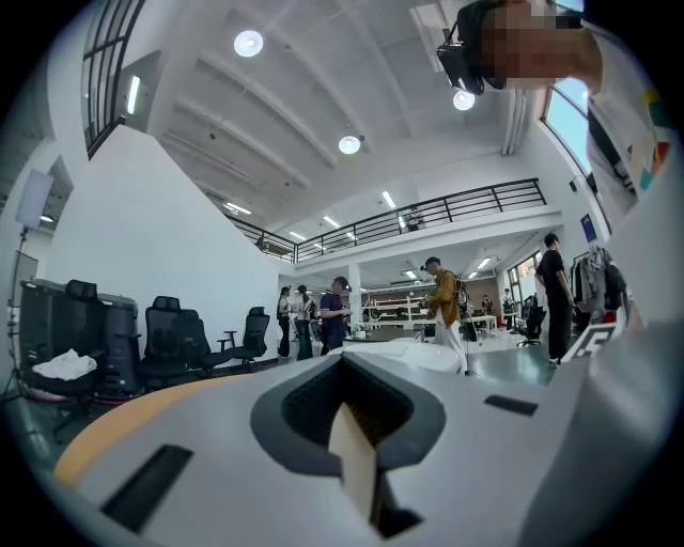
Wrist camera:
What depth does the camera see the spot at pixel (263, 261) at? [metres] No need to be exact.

3.3 meters

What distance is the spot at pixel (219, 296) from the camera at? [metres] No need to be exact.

2.3 meters

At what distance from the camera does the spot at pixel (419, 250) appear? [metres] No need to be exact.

3.7 meters

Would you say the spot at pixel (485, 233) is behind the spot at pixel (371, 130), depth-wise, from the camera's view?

no

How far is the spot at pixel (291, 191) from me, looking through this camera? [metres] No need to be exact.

6.7 meters

